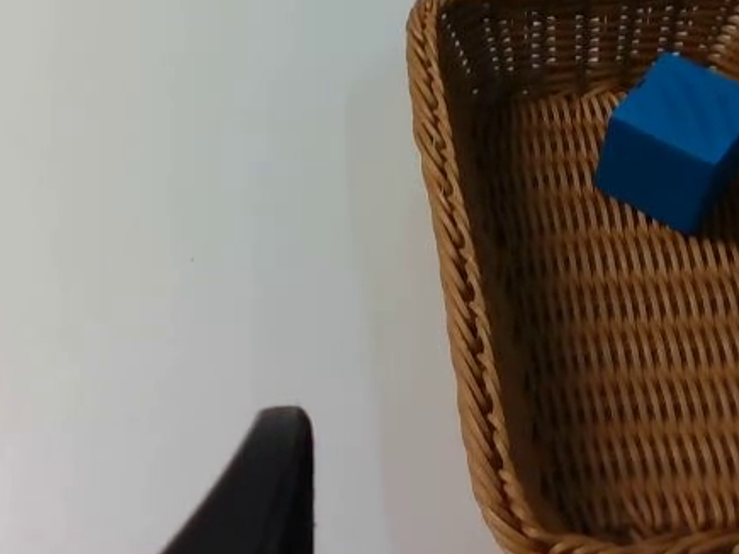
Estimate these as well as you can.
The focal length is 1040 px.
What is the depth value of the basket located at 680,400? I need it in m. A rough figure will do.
About 0.43 meters.
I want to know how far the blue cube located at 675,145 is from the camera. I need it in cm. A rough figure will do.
About 44 centimeters.
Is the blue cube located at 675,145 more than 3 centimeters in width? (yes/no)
Yes.
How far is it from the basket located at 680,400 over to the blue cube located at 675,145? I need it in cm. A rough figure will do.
About 11 centimeters.
